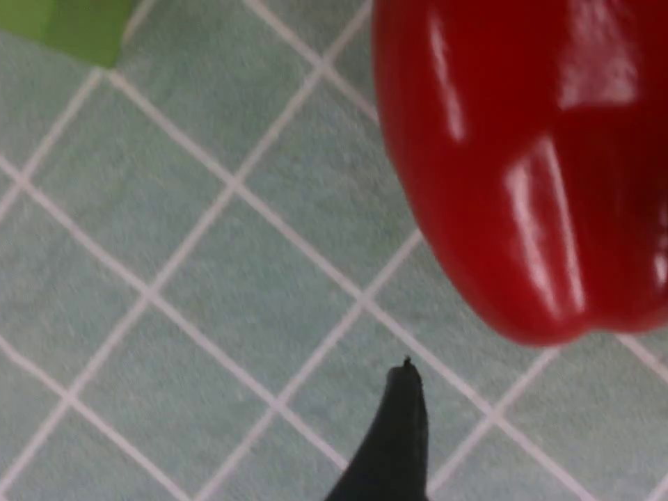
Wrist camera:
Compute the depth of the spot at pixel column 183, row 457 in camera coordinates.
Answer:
18.7 centimeters
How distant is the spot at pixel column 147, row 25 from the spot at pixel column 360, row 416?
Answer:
12.5 centimeters
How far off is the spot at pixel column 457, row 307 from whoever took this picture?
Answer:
17.4 centimeters
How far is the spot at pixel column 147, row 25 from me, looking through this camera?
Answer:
17.8 centimeters
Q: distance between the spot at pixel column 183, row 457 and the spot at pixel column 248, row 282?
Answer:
5.6 centimeters
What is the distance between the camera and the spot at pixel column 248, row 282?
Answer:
18.1 centimeters
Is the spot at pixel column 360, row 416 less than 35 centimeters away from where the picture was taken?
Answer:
yes
